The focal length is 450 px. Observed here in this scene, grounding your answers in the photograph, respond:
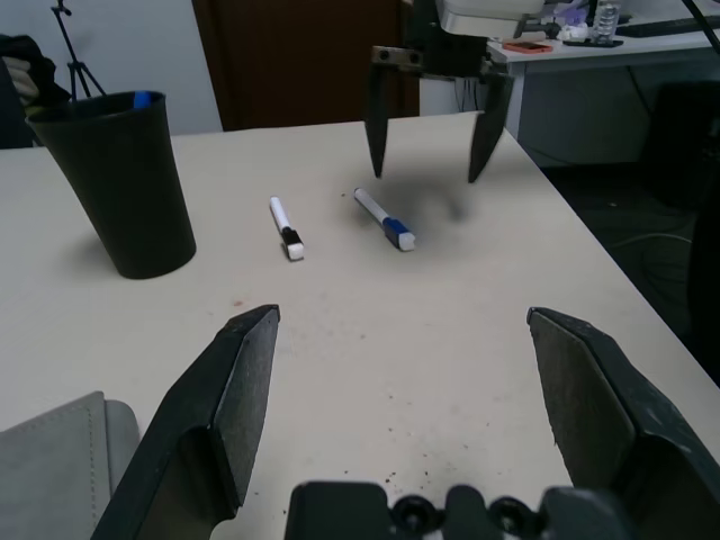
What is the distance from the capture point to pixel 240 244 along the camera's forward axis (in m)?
0.353

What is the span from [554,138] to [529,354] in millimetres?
2073

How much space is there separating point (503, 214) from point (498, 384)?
0.184 meters

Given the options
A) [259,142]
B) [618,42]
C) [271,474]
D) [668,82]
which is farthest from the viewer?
[668,82]

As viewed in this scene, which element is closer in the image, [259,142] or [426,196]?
[426,196]

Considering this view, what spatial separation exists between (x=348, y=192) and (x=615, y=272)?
23.8cm

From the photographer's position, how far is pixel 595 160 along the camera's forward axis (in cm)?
208.5

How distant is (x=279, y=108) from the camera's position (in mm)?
2296

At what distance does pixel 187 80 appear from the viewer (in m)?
2.250

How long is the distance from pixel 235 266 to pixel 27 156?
1.705 ft

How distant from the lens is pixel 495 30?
216 mm

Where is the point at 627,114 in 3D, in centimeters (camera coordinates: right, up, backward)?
(119.9, 71.5, -196.5)

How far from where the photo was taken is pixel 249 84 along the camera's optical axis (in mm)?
2226

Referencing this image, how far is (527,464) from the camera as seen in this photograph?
0.177 m

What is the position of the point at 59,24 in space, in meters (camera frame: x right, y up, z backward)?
(-1.404, 1.168, -2.052)

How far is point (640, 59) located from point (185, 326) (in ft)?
5.157

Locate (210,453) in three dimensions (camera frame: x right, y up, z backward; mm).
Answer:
(-25, -31, -75)

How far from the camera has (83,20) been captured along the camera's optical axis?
2.070 m

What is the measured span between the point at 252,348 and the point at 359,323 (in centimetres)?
16.3

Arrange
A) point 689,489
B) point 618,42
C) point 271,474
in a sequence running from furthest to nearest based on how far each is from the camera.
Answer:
1. point 618,42
2. point 271,474
3. point 689,489

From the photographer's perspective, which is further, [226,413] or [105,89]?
[105,89]

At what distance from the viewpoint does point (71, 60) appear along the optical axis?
6.949 ft

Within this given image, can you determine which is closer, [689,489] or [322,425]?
[689,489]
